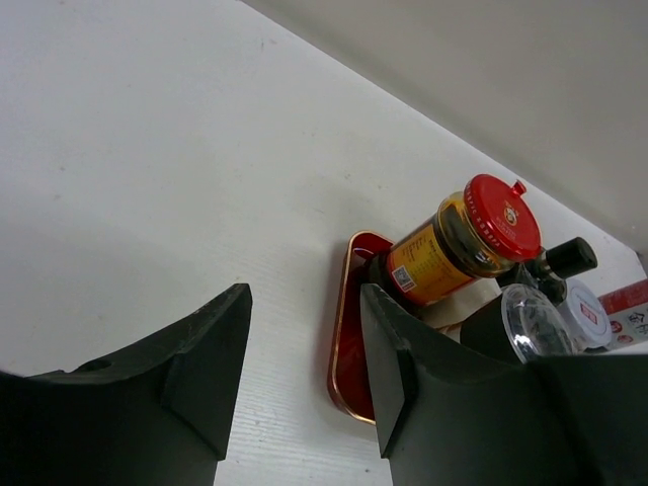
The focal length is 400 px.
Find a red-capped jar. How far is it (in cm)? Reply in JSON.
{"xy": [482, 230], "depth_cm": 24.5}
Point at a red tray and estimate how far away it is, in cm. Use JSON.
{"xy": [347, 382], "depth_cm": 29.3}
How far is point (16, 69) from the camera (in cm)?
28.6
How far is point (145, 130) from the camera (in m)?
0.317
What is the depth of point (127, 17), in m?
0.369
